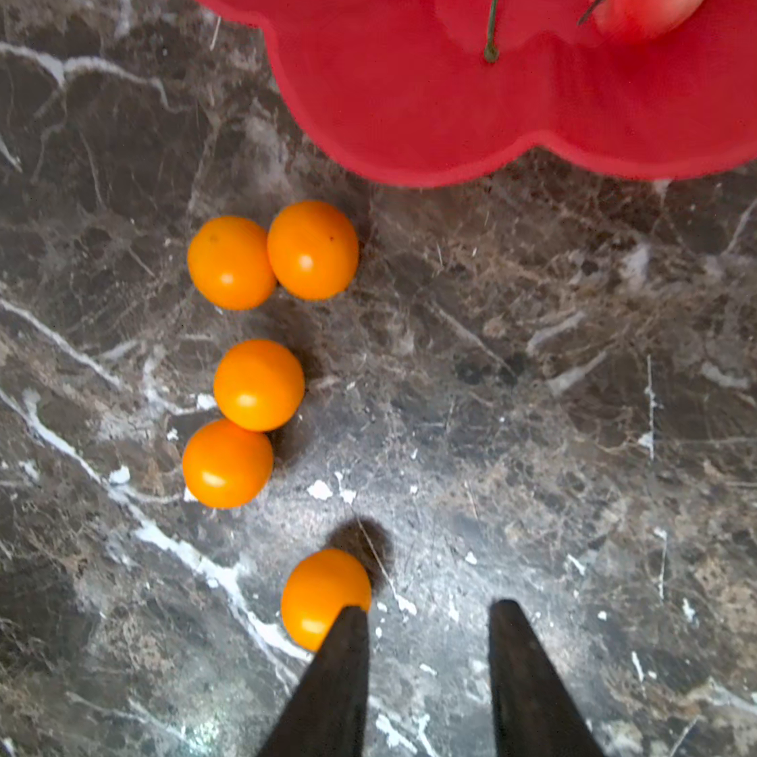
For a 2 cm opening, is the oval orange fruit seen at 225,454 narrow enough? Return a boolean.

false

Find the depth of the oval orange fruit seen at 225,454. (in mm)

~171 mm

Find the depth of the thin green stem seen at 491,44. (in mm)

~164 mm

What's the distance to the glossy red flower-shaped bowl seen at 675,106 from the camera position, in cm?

~12.6 cm

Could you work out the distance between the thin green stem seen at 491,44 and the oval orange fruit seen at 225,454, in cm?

~17.1 cm

